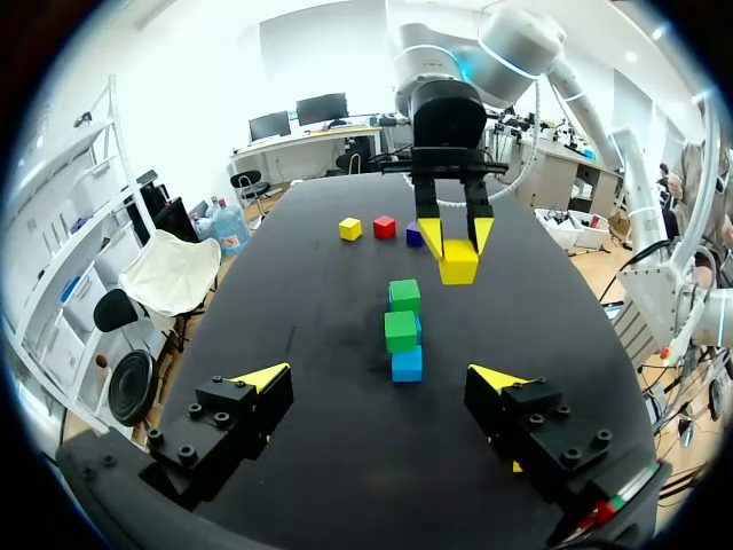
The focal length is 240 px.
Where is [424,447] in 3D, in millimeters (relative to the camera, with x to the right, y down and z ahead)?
(46, 163, 191)

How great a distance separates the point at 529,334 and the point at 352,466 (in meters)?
0.268

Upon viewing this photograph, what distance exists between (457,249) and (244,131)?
360.2 cm

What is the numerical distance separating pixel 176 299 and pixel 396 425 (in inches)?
51.07

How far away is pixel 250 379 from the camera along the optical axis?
82mm

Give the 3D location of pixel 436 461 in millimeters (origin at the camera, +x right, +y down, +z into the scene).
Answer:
(57, 174, 179)

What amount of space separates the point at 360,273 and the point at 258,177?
2044mm

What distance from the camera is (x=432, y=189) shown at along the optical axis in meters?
0.221

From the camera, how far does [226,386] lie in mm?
67

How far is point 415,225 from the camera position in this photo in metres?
0.423

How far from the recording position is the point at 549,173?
145.7cm

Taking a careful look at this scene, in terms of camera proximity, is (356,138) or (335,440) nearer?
(335,440)

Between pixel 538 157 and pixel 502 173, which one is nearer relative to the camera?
pixel 502 173

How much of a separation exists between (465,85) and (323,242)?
373mm

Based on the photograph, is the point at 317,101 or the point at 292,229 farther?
the point at 317,101

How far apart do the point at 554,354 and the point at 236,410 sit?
335 millimetres

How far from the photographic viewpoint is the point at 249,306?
347mm

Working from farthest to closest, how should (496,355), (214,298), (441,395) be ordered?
(214,298) > (496,355) > (441,395)

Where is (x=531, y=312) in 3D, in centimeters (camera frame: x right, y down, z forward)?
(22.4, 4.6, 29.6)

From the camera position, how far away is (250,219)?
2.332 m

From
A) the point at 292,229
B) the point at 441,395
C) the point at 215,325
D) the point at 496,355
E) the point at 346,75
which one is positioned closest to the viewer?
the point at 441,395

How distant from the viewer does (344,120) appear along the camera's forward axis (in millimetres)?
2372

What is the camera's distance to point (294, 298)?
0.354 meters
